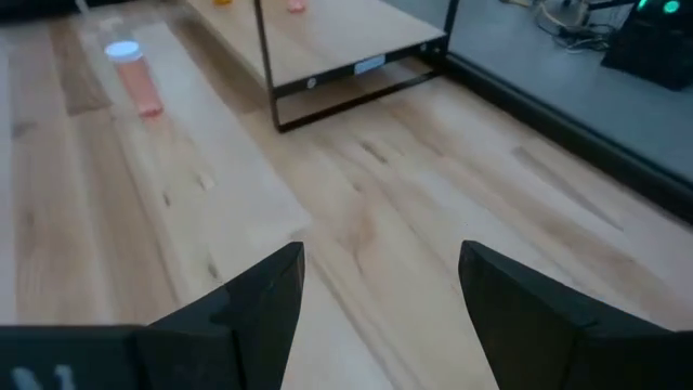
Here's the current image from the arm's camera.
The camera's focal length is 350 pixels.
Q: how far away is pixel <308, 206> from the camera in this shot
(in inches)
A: 10.2in or so.
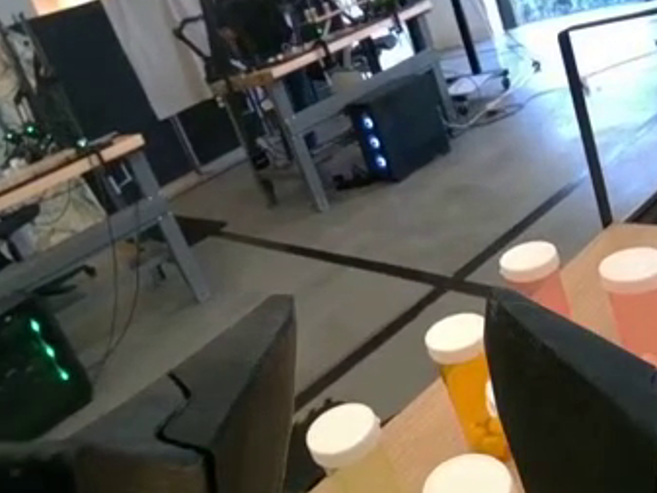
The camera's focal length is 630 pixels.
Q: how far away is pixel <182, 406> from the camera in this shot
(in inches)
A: 2.6in or so.
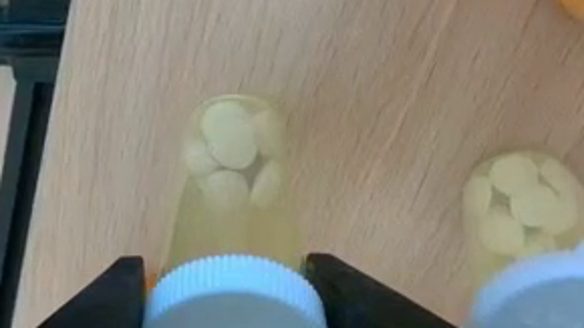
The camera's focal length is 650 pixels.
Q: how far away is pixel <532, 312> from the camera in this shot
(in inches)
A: 3.4in or so.
